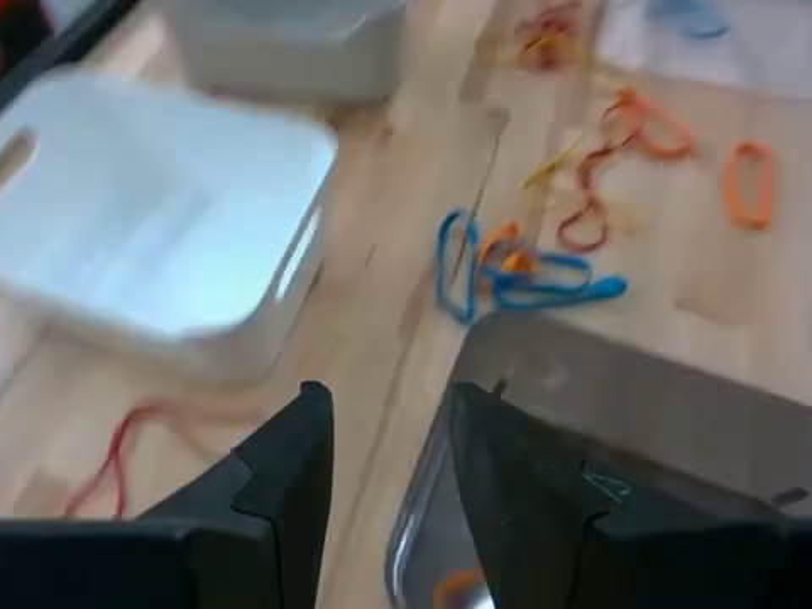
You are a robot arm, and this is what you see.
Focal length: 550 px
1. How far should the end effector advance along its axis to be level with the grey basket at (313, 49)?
About 33.9 cm, forward only.
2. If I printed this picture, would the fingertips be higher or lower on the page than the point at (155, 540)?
The fingertips are higher in the picture.
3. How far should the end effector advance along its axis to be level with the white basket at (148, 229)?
About 26.7 cm, forward only.
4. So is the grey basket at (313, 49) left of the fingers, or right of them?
That's left.
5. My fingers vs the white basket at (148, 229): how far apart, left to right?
14.2 cm to the left, roughly.
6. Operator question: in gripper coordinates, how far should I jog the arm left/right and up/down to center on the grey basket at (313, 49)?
The gripper should go 3.3 cm to the left and 9.8 cm up.
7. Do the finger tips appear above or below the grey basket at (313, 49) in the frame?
The finger tips appear below the grey basket at (313, 49) in the frame.
